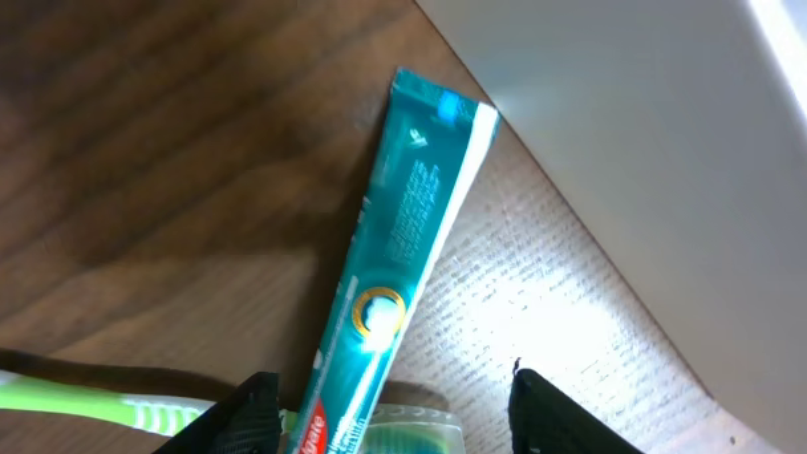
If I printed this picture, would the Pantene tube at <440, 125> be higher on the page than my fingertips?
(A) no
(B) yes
(B) yes

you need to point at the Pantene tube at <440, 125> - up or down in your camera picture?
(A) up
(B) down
(A) up

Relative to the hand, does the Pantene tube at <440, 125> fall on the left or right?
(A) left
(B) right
(B) right

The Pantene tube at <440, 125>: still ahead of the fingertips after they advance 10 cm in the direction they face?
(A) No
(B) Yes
(A) No

